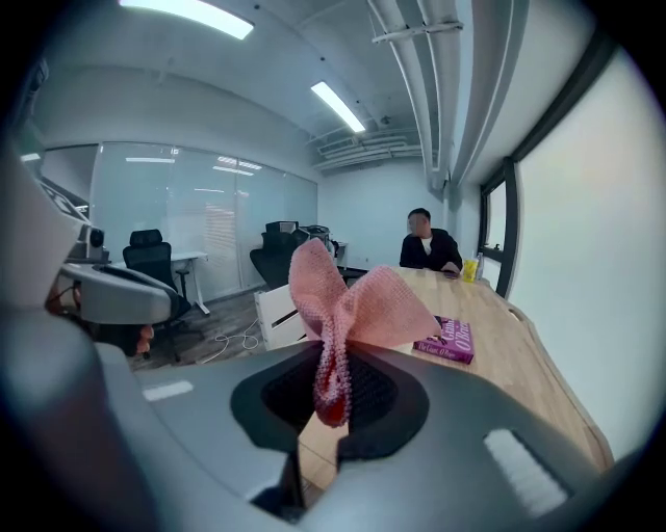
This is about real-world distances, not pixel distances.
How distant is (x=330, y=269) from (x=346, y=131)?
3.794 meters

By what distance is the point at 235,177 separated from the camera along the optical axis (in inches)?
86.52

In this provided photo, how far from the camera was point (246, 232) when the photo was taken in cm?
253.7

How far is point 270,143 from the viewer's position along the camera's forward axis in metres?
2.532

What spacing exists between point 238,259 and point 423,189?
377.5 cm

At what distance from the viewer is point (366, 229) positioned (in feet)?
11.801

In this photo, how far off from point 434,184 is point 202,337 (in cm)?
405.9

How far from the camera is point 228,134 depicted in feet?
6.069

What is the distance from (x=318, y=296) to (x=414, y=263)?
1375mm

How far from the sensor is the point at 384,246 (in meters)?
3.435

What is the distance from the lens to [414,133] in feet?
7.636

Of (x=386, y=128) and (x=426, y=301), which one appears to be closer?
(x=426, y=301)

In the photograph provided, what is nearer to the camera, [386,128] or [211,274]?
[211,274]

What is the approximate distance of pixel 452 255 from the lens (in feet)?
3.563

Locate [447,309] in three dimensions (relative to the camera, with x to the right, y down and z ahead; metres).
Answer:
(0.457, 0.186, 0.538)

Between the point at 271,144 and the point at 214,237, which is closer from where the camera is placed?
the point at 214,237

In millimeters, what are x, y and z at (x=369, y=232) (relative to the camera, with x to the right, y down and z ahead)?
(822, -721, 3566)
